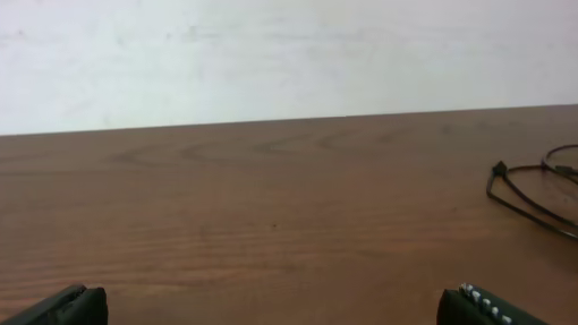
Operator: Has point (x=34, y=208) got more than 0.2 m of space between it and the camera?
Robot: Yes
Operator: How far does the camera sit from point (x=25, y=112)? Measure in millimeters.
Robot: Its depth is about 513 mm.
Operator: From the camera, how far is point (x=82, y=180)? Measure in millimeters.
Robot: Roughly 434 mm from the viewpoint.
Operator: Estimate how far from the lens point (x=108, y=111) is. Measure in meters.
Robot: That's 0.545 m.
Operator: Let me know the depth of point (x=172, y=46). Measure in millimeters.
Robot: About 529 mm.
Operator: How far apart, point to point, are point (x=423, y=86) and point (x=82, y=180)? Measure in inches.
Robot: Just about 22.6 in.
